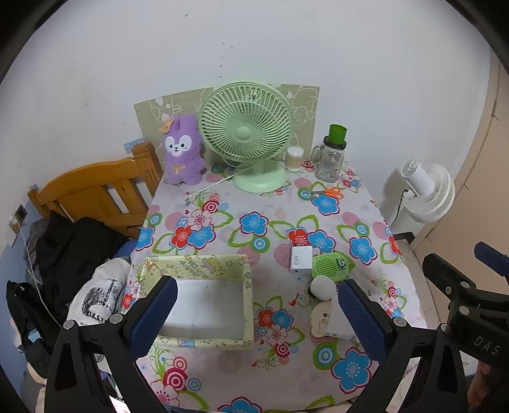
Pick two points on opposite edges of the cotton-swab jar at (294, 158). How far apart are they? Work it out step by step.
True size ≈ 8.4 cm
Edge pixels: (293, 171), (295, 146)
Apparent size = √((295 − 293)² + (171 − 146)²) = 25 px
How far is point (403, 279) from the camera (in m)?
0.372
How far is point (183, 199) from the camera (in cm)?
56.9
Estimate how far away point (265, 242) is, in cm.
46.2
